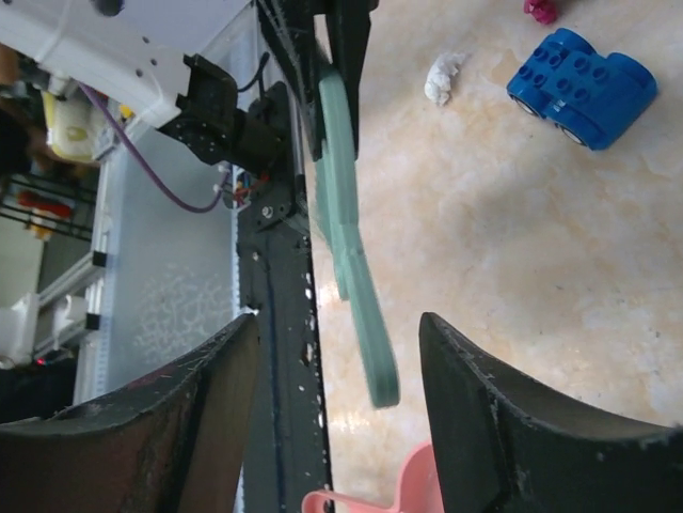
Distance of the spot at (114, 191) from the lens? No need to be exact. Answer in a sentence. From the viewpoint of this photo, the spot at (114, 191) is 91cm away.
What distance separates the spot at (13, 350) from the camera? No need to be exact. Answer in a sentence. The z-distance from the camera to the spot at (13, 350) is 93cm.
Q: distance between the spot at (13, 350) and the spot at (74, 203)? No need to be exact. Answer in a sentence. Taking depth into account, the spot at (13, 350) and the spot at (74, 203) are 292cm apart.
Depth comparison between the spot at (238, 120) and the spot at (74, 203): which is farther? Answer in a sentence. Comparing the spot at (238, 120) with the spot at (74, 203), the object at greater depth is the spot at (74, 203).
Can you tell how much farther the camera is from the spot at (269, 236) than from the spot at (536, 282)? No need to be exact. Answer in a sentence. How much farther the spot at (269, 236) is than the spot at (536, 282) from the camera: 22cm.
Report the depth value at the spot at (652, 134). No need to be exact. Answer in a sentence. The spot at (652, 134) has a depth from the camera of 30cm.
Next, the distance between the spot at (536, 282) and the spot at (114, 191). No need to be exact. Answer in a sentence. From the spot at (536, 282) to the spot at (114, 191) it is 84cm.
